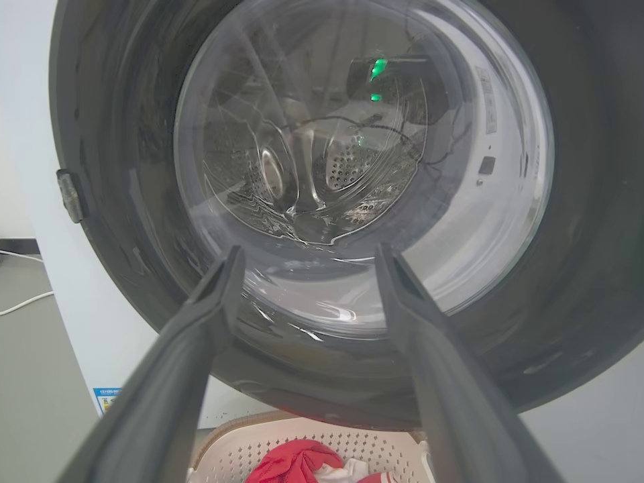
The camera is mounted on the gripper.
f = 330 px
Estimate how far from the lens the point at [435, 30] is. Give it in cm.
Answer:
30.7 centimeters
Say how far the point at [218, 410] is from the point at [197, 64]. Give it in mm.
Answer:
483 millimeters
